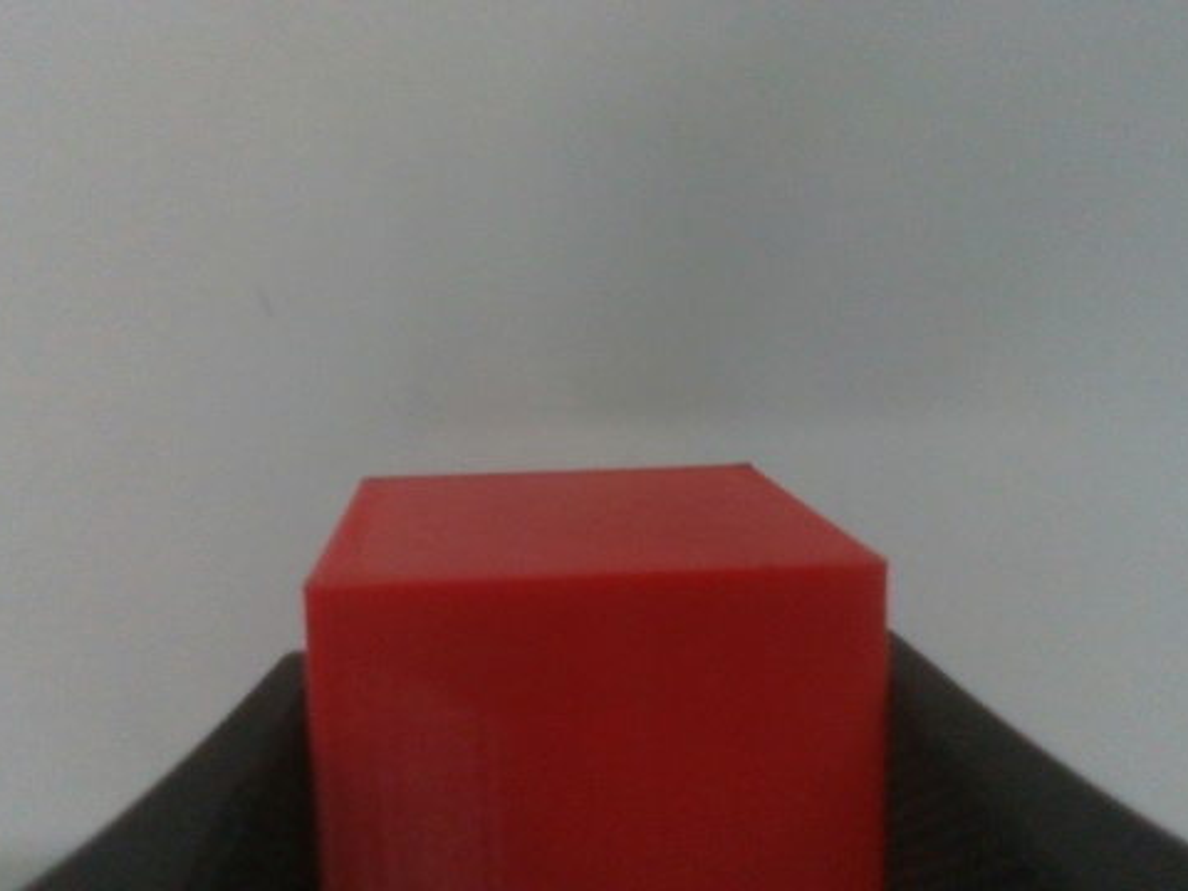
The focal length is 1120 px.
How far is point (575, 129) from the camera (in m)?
0.183
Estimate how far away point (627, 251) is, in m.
0.187
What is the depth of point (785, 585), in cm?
10.1
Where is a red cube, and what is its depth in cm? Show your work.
Location: (597, 632)
Endpoints: (310, 678), (884, 678)
Size in pixels = 884 - 310 = 574 px
Physical size: about 5.2 cm
Distance = focal length * physical size / size in pixels = 1120 * 5.2 / 574 = 10.1 cm
